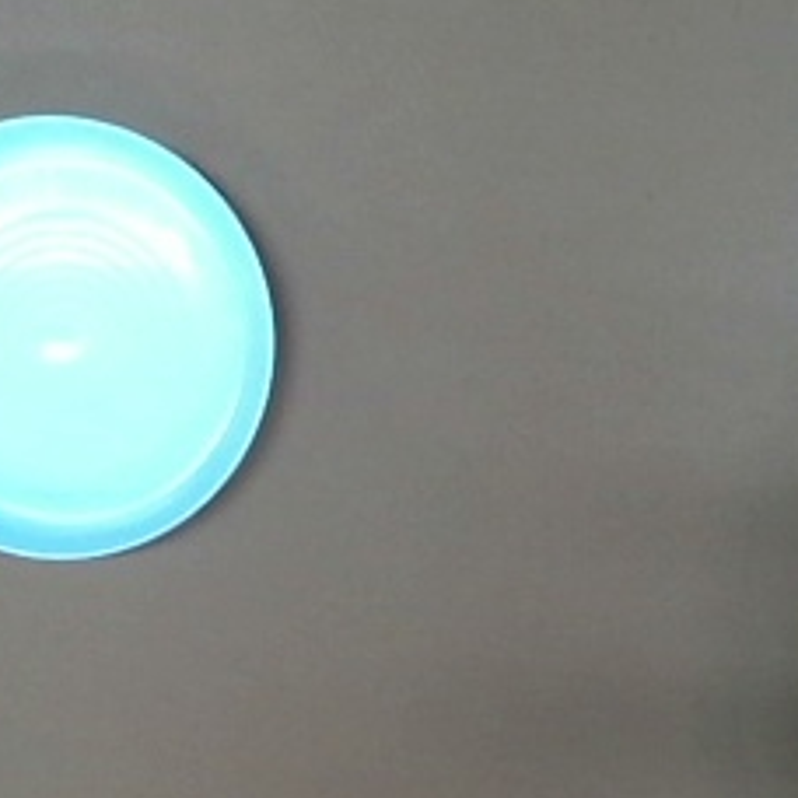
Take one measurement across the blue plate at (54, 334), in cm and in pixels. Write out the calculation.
Physical size ≈ 18.5 cm
Edge pixels: (57, 117), (57, 558)
Size in the image = 558 - 117 = 441 px
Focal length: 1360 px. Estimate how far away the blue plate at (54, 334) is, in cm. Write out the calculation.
Depth = focal length · physical size / size in the image = 1360 · 18.5 / 441 = 57.1 cm
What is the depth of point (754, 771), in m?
0.617
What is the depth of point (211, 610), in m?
0.607
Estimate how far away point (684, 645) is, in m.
0.608
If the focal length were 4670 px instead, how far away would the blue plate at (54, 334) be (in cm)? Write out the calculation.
Depth = focal length · physical size / size in the image = 4670 · 18.5 / 441 = 195.9 cm
